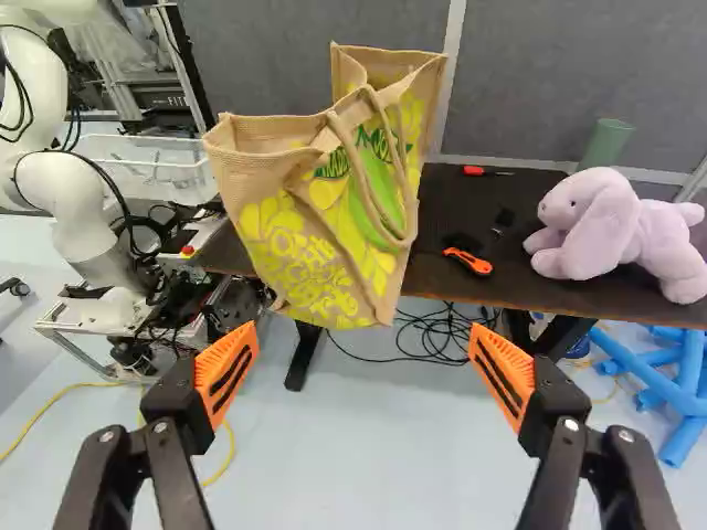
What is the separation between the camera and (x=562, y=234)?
20.13 inches

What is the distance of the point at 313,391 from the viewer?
101.6 centimetres

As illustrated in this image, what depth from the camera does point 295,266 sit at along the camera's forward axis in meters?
0.321

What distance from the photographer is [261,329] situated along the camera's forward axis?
1.230m

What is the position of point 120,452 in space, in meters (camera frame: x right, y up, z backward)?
(-0.092, -0.068, -0.097)

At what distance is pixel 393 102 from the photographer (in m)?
0.459

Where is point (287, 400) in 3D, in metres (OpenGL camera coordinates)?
(-0.281, -0.477, -0.993)

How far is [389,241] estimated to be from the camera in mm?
464

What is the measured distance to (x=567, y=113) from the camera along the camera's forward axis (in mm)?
873

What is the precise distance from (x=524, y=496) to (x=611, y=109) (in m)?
1.257

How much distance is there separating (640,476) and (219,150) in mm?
307

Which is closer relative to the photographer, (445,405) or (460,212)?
(460,212)

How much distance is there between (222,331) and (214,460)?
0.438 meters

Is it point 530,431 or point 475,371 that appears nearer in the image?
point 530,431

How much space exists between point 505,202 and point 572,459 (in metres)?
0.765

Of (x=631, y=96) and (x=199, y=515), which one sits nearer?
(x=199, y=515)

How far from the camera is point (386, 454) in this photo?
33.62 inches
